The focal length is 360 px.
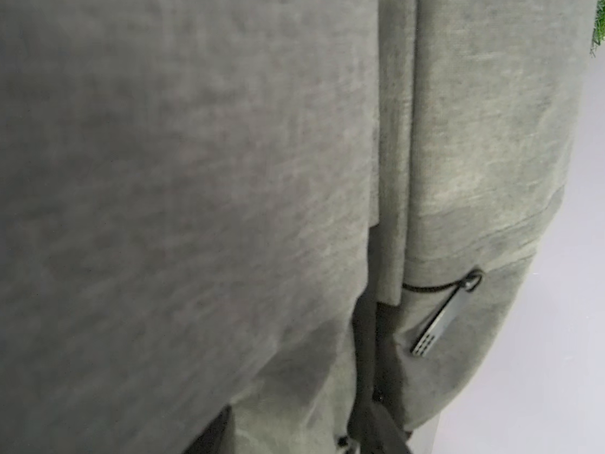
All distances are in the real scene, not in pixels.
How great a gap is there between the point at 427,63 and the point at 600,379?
0.65 metres

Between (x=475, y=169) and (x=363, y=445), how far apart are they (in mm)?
80

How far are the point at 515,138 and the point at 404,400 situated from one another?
9.3 centimetres

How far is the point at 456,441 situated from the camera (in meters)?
0.64

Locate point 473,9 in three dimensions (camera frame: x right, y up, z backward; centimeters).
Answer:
(4.2, 5.0, -9.0)

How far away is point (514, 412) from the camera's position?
59.6 centimetres

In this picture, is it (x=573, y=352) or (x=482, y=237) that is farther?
(x=573, y=352)

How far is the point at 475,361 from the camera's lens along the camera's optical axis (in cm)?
14.7

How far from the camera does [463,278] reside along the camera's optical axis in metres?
0.13

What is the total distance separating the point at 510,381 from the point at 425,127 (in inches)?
25.07

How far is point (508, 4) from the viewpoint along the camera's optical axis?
9.6 centimetres

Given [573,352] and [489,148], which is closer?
[489,148]

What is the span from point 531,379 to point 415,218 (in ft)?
2.02

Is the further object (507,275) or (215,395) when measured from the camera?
(507,275)

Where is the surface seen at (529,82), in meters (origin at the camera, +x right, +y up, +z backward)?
(0.072, 0.043, -0.118)

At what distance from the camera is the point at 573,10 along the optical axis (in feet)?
0.40

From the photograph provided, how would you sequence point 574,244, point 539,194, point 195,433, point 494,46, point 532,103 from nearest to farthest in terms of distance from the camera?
point 195,433
point 494,46
point 532,103
point 539,194
point 574,244

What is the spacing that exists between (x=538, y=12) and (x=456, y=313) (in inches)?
3.60

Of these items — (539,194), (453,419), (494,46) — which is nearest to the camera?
(494,46)

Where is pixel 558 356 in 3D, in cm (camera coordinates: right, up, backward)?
(38.4, -18.2, -56.6)

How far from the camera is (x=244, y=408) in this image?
95 mm

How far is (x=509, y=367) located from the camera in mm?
597

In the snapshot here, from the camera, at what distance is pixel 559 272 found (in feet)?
1.85
